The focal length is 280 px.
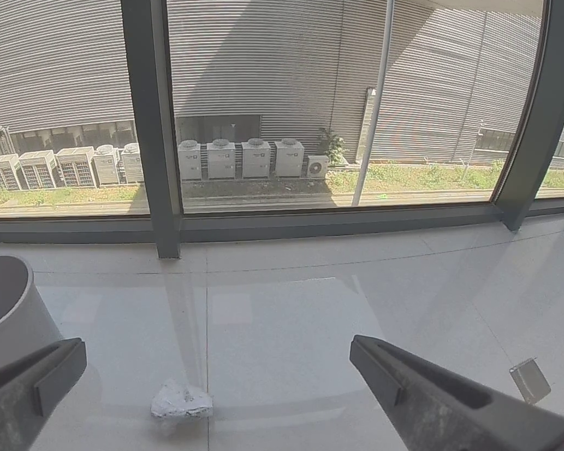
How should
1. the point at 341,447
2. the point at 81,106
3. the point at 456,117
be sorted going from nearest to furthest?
the point at 341,447
the point at 81,106
the point at 456,117

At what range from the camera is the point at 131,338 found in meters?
0.589

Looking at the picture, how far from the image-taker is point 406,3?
0.661 meters

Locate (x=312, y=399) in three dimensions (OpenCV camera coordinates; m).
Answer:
(0.073, 0.356, 0.544)

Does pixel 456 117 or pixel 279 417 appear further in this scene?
pixel 456 117

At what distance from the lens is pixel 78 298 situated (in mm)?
642

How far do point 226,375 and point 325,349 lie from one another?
233 millimetres

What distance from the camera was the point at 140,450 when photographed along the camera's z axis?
1.325 ft

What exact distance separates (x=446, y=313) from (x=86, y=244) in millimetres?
1123

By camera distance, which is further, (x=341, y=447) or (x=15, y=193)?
(x=15, y=193)

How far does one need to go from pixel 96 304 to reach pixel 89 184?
15.65 inches

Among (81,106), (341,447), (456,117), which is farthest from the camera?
(456,117)

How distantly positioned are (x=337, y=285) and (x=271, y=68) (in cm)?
62.3

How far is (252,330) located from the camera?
2.167 ft

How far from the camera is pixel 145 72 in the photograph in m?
0.491

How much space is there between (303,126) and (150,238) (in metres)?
0.591

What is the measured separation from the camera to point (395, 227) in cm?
103.3

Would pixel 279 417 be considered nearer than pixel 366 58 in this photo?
Yes

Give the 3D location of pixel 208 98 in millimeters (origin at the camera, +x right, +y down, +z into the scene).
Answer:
(-191, -347, 709)

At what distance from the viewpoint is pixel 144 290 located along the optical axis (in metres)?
0.707

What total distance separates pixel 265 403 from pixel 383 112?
850mm

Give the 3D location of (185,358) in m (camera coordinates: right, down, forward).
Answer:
(-0.202, 0.300, 0.575)

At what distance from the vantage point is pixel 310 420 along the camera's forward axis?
0.511 meters
